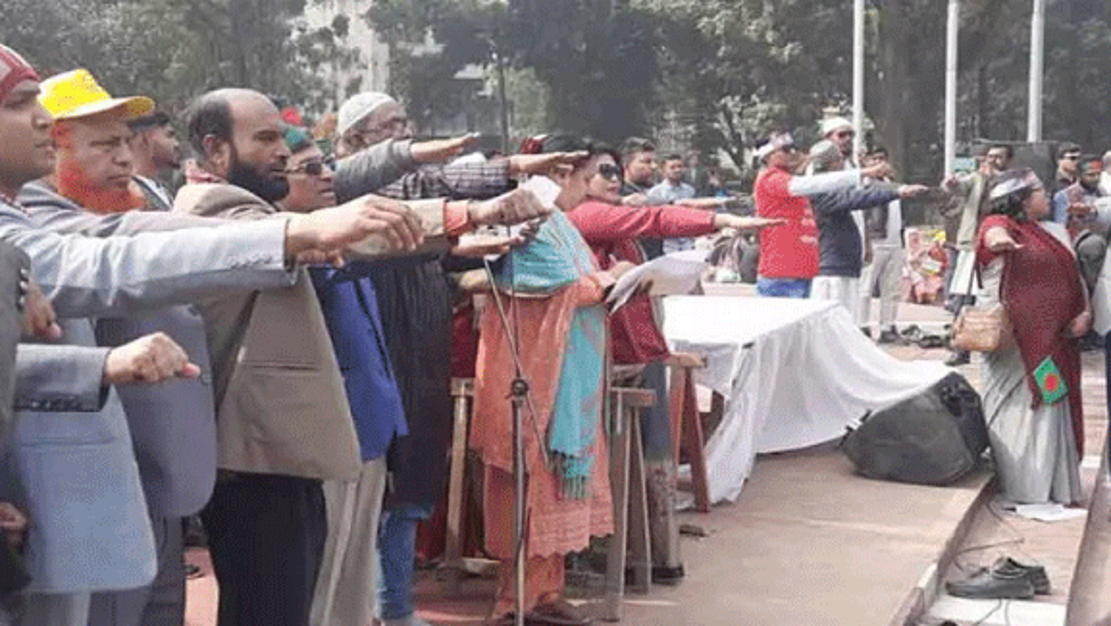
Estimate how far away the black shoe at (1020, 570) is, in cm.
496.9
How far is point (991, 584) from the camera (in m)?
4.91
